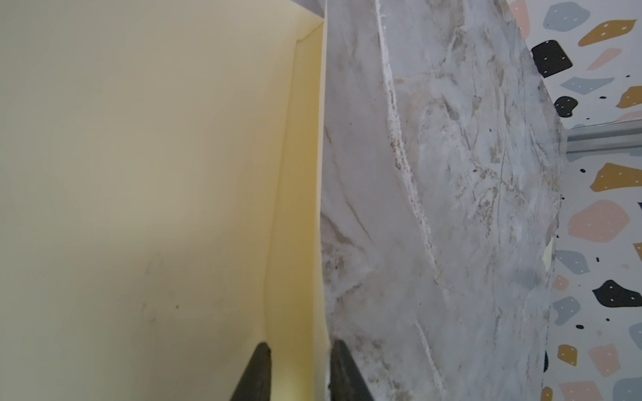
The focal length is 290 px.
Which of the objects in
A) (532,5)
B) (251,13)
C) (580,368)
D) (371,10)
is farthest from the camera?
(580,368)

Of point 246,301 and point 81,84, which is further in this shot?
point 246,301

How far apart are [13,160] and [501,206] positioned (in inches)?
12.32

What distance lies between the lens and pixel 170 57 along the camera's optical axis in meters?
0.087

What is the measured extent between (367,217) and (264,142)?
6.8 centimetres

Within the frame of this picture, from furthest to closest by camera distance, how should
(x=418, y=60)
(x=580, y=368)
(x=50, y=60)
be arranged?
(x=580, y=368) > (x=418, y=60) > (x=50, y=60)

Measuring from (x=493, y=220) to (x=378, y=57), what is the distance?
17.8 cm

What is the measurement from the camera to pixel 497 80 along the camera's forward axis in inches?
10.33

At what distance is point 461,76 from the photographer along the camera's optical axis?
0.219 metres

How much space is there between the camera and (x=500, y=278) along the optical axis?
27.0 cm

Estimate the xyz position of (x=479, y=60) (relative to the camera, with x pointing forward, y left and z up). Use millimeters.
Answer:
(238, -126, 106)

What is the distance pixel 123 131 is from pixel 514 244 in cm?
32.7

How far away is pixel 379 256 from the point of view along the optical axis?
0.158 metres

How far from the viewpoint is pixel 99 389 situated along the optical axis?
7.7 cm

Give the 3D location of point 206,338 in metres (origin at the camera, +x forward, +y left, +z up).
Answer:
(0.097, 0.039, -0.044)

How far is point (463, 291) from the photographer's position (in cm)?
22.3

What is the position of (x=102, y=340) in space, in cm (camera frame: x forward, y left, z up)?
(7.8, 6.1, -3.7)

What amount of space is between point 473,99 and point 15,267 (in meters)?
0.269

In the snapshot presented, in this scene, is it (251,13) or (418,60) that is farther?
(418,60)

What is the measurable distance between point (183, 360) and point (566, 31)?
439mm

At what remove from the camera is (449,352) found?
0.210m

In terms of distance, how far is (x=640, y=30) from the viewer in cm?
30.3

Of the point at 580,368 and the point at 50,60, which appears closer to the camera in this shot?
the point at 50,60
